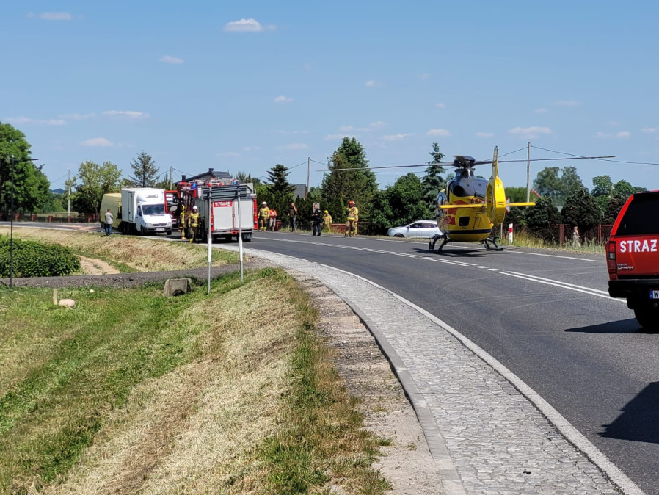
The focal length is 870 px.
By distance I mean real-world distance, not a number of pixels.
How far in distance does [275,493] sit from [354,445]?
1.01 m

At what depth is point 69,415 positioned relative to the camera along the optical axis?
14.1m

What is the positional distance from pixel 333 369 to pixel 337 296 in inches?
334

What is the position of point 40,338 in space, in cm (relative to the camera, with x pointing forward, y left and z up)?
(2199, 723, -227)

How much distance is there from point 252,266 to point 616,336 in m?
17.6

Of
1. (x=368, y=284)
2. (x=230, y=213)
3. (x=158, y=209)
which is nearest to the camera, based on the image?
(x=368, y=284)

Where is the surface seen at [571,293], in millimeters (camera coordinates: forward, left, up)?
(18229, -5058, -960)

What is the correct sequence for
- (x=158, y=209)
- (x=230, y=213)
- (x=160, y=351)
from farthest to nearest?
(x=158, y=209)
(x=230, y=213)
(x=160, y=351)

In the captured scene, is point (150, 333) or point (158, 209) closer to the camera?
point (150, 333)

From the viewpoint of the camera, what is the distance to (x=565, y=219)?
6079 centimetres

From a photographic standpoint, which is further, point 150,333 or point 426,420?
point 150,333

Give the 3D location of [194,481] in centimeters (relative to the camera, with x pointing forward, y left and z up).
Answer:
(765, 118, -204)

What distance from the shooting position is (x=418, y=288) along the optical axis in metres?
20.3

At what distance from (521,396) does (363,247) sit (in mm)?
28338

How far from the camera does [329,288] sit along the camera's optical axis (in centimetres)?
2048

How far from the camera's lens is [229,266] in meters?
30.7

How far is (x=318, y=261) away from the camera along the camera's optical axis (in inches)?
1184

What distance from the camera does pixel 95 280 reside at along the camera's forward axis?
96.5 feet

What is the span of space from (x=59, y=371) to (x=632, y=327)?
37.0ft

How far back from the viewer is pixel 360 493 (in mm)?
5952

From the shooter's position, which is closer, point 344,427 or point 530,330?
point 344,427

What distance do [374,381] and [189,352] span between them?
803cm

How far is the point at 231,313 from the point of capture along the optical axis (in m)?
20.1
